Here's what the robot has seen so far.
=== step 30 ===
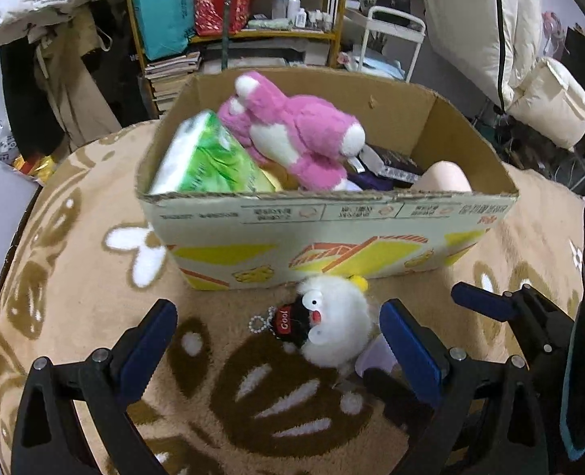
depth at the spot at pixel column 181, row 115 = 14.8 cm.
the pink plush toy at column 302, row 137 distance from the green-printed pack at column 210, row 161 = 6.1 cm.
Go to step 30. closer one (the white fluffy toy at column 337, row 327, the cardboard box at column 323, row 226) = The cardboard box.
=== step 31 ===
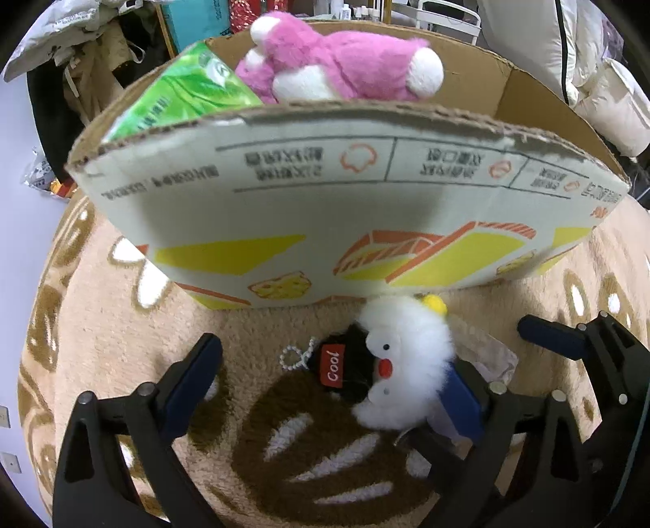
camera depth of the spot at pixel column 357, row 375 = 9.1 cm.
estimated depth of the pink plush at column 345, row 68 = 7.3 cm.
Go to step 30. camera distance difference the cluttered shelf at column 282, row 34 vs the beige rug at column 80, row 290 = 44.6 cm.
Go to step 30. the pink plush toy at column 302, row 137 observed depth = 13.9 cm.
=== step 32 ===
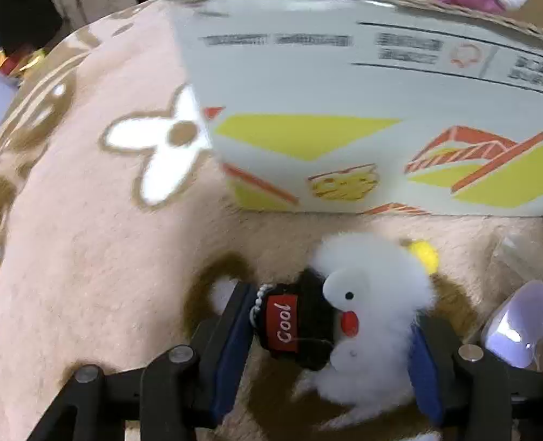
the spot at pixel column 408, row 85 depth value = 7.8 cm.
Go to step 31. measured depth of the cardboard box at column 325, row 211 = 6.4 cm.
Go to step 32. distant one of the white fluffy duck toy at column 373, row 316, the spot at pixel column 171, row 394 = The white fluffy duck toy at column 373, row 316.
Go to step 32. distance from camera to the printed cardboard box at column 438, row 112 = 8.6 cm.
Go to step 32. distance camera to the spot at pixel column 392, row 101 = 8.5 cm.
